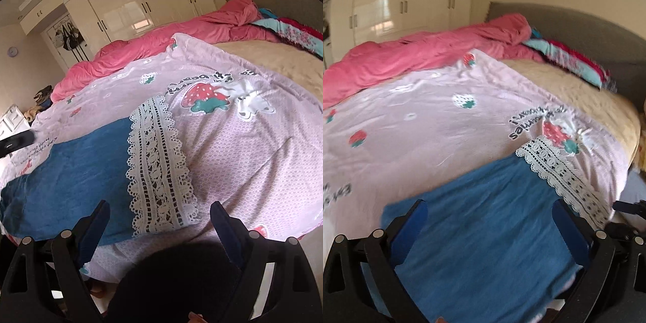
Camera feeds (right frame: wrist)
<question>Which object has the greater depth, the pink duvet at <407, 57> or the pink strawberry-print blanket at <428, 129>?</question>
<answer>the pink duvet</answer>
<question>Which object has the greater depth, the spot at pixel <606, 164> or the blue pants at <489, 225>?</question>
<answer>the spot at pixel <606, 164></answer>
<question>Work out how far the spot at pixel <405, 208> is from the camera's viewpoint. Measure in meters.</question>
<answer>0.184m</answer>
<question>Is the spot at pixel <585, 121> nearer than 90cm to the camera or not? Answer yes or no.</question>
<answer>yes</answer>
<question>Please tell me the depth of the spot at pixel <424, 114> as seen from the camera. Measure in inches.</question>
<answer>14.0in</answer>
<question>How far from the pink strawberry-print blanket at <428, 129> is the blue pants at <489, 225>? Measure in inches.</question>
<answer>9.5in</answer>
